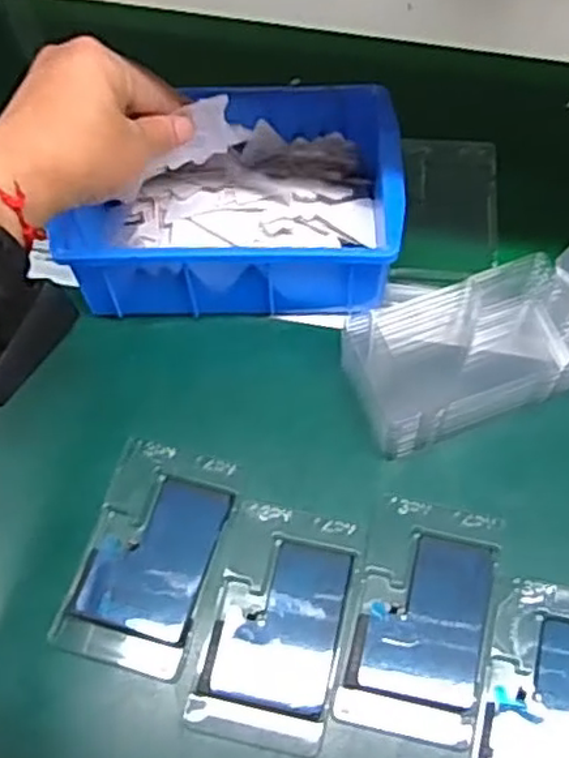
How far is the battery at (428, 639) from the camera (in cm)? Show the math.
Opposite edges: (448, 509), (397, 736)
Actual size ≈ 12.6 cm
Apparent size = √((448 − 397)² + (736 − 509)²) = 233 px
Focal length ≈ 780 px
Depth = focal length × actual size ÷ apparent size = 780 × 12.6 ÷ 233 = 42.2 cm
